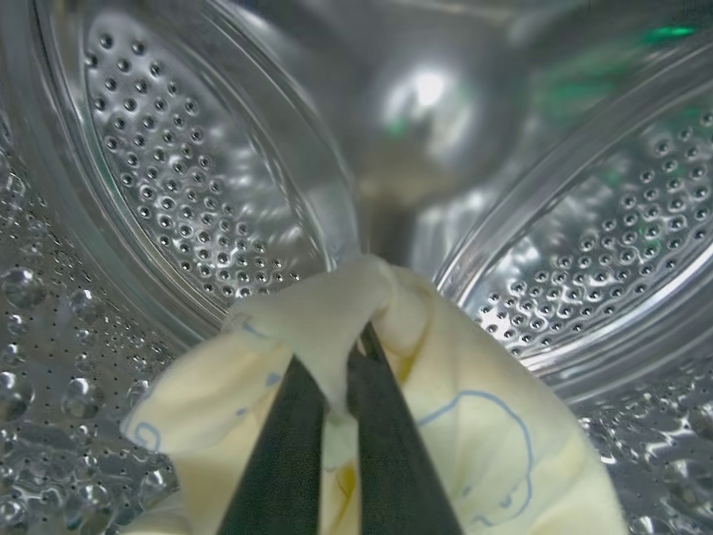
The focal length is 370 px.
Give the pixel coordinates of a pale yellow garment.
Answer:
[503, 452]

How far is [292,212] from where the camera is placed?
25.9 cm

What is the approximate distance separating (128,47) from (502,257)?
0.27m

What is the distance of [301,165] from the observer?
9.40 inches

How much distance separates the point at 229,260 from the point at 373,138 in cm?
14.5

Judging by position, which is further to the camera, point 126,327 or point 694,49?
point 126,327

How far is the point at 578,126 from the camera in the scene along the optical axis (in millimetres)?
210

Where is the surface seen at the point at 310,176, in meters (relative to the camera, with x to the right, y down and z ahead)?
(-0.031, -0.061, 0.242)

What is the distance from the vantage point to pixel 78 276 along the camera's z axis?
233 millimetres

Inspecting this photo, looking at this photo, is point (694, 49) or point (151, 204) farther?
point (151, 204)

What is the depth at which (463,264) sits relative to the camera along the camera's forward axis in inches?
10.03

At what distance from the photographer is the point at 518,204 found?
0.23 meters

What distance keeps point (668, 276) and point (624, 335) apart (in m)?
0.05

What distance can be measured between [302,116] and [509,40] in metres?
0.12

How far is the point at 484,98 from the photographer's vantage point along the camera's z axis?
20.4cm

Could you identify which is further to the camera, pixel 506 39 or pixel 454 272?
pixel 454 272

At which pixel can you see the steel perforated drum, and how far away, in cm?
(191, 185), 25.2 cm

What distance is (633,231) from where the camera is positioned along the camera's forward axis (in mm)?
243

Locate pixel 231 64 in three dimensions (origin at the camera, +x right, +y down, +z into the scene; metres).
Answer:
(-0.074, -0.120, 0.207)
